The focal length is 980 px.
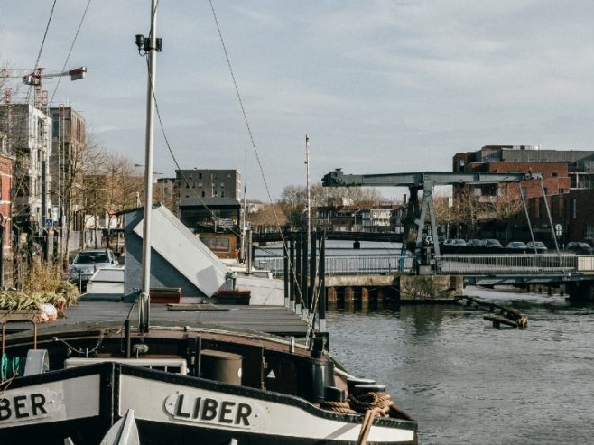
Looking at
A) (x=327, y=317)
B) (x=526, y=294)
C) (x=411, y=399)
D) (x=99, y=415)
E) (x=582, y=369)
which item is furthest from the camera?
(x=526, y=294)

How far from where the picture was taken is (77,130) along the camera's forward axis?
80.3 meters

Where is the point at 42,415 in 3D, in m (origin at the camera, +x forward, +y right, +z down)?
(8.83, -2.25, 1.71)

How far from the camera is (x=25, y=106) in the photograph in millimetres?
66025

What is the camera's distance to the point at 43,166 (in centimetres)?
5350

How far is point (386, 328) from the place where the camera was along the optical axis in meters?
44.7

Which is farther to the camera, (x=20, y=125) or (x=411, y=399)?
(x=20, y=125)

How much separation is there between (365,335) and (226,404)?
3327 cm

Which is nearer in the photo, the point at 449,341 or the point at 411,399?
the point at 411,399

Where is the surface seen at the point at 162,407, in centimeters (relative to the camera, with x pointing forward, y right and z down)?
(885, -120, 166)

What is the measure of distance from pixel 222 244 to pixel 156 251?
23.5m

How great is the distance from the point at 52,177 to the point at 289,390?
66.8 meters

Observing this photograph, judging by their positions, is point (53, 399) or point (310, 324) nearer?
point (53, 399)

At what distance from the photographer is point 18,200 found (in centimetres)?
8009

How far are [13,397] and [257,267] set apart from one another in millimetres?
41266

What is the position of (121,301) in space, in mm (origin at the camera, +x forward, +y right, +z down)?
(21473, -3788, 1701)

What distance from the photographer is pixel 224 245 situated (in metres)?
44.8

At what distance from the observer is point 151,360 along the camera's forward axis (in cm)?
995

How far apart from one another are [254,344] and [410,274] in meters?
45.5

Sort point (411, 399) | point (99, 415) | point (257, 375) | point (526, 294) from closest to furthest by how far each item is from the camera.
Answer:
1. point (99, 415)
2. point (257, 375)
3. point (411, 399)
4. point (526, 294)

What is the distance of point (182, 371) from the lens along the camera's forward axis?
9900 mm

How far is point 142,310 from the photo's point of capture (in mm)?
10879

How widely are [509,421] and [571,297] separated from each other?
3775 cm
